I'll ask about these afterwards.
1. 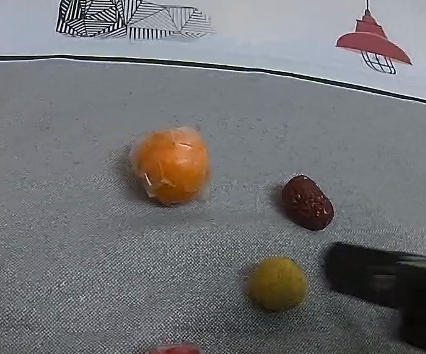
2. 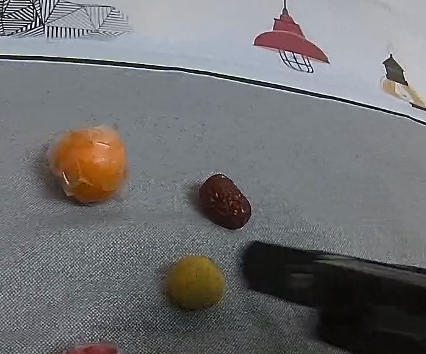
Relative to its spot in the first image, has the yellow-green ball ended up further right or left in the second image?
left

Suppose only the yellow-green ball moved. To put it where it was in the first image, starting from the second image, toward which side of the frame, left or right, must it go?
right

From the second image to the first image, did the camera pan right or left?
left

